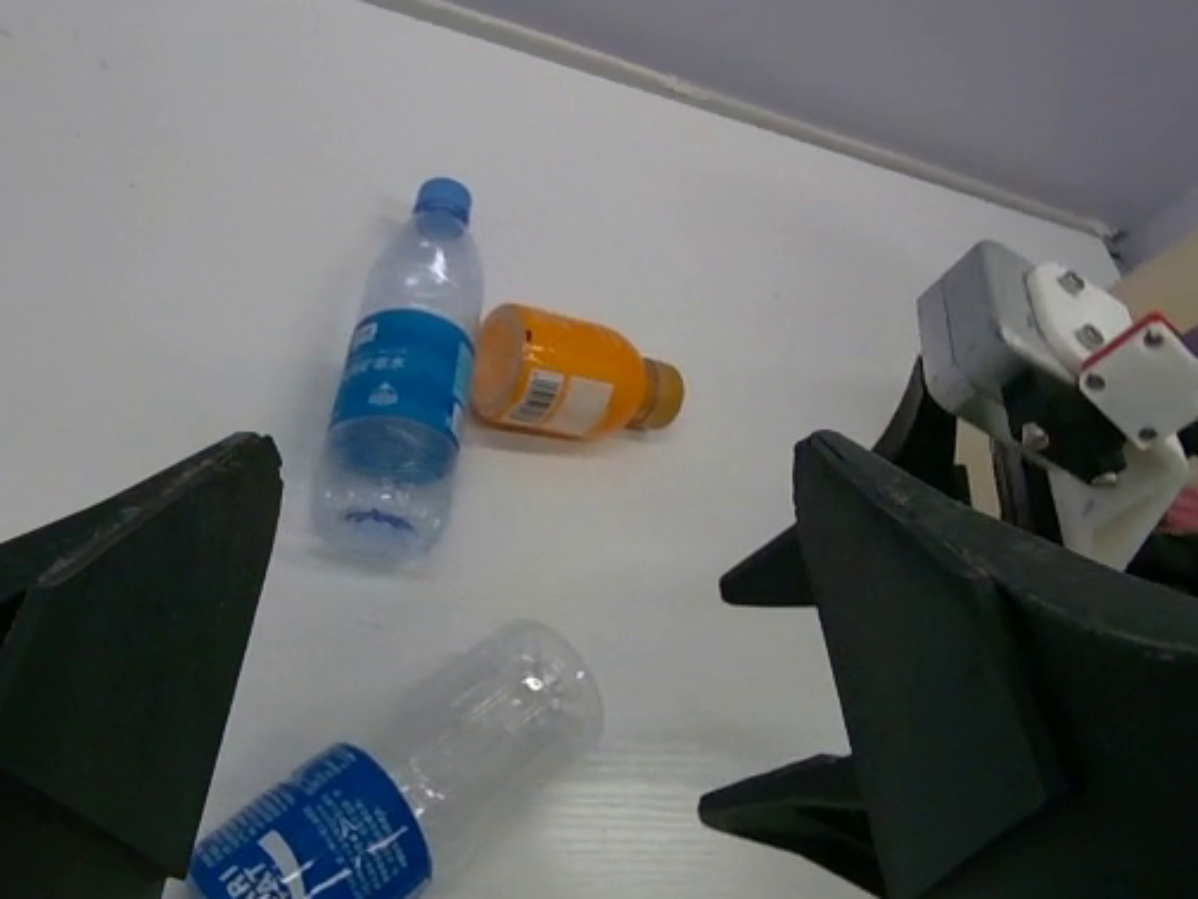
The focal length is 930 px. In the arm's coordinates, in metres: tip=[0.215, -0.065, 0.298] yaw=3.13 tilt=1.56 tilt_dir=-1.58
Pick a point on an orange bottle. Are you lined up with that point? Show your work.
Orange bottle: at (553, 373)
Where the gripper would land if lowered vertically: (280, 790)
Gap right in the picture ~ 0.096 m
Gap up in the picture ~ 0.204 m
Picture right, in the arm's axes = (cos(yaw), sin(yaw)) = (cos(3.13), sin(3.13)) = (-1.000, 0.012)
Picture up, in the arm's axes = (-sin(yaw), cos(yaw)) = (-0.012, -1.000)
Move = gap right * picture right + gap up * picture up = 0.096 * (-1.000, 0.012) + 0.204 * (-0.012, -1.000) = (-0.098, -0.203) m
New position = tip + move = (0.215, -0.065) + (-0.098, -0.203) = (0.117, -0.268) m
Distance to move = sqrt((-0.098)**2 + (-0.203)**2) = 0.225 m
Lined up (within 0.02 m)? 0.225 >= 0.02, so no
